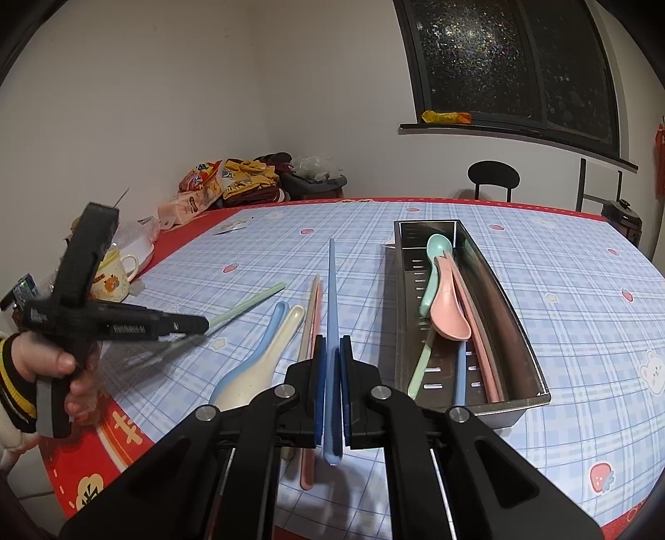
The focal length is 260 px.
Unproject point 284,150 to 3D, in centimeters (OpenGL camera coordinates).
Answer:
(-26.6, 72.8, -134.0)

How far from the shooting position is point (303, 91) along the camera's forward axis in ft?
3.700

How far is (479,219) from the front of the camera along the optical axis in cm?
42.2

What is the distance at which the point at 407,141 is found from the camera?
3.659 ft

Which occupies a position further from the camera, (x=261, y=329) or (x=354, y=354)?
(x=261, y=329)

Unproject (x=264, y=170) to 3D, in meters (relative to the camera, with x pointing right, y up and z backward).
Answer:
(-0.299, 0.474, -1.052)

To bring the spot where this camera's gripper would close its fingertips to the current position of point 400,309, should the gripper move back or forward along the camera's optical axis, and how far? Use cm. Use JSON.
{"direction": "forward", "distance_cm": 6.1}

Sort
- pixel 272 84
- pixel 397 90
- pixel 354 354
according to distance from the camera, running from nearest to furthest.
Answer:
pixel 354 354 → pixel 397 90 → pixel 272 84

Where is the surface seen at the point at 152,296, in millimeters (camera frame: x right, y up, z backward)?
(-298, -33, -353)

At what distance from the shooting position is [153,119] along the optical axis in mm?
654

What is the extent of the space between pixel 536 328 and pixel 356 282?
212 millimetres

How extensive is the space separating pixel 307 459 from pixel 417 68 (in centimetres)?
151.0

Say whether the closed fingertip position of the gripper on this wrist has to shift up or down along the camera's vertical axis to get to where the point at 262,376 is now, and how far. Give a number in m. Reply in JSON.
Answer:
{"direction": "down", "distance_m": 0.041}

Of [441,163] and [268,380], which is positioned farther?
[441,163]

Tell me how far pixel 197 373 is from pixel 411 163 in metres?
1.285

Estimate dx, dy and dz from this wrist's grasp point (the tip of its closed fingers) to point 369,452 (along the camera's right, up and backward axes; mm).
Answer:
(24, -76, -4)

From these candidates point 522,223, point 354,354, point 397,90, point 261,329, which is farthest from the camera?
point 397,90

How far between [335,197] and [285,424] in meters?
1.246

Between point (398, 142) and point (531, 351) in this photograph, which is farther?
point (398, 142)

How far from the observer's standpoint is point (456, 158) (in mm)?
1065

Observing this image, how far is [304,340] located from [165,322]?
126mm

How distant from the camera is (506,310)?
166 millimetres

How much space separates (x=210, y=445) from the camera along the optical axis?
5.4 cm

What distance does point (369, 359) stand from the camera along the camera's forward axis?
203mm

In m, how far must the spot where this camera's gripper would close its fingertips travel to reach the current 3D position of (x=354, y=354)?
0.088

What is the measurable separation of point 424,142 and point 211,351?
4.178 ft

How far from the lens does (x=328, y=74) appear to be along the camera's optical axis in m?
1.039
